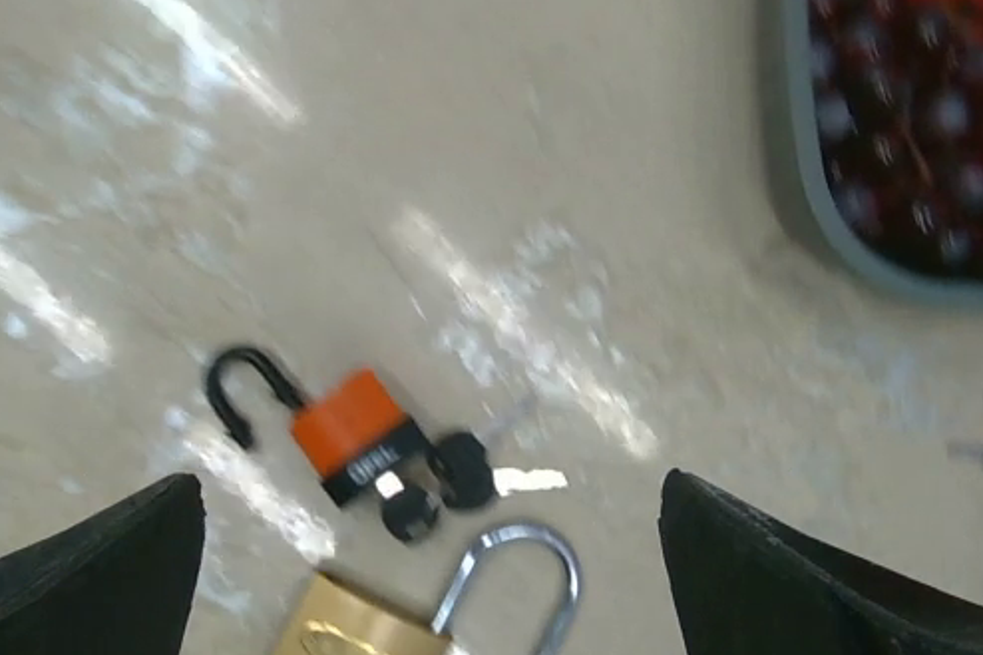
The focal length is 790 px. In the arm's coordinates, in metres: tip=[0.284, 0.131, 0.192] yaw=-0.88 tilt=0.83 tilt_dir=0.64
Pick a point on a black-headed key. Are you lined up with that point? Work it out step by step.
Black-headed key: pixel (462, 474)
Where the gripper would land, going straight down: (410, 416)
Error right in the picture ≈ 0.021 m
Error up in the picture ≈ -0.024 m
Picture right, in the arm's axes = (cos(yaw), sin(yaw)) = (cos(-0.88), sin(-0.88)) = (0.637, -0.771)
Picture up, in the arm's axes = (-sin(yaw), cos(yaw)) = (0.771, 0.637)
Move = error right × picture right + error up × picture up = 0.021 × (0.637, -0.771) + (-0.024) × (0.771, 0.637) = (-0.005, -0.031) m
Goal = tip + move = (0.284, 0.131) + (-0.005, -0.031) = (0.279, 0.100) m
Distance to move = √((-0.005)² + (-0.031)²) = 0.031 m
Lined up (within 0.02 m)? 0.031 ≥ 0.02, so no
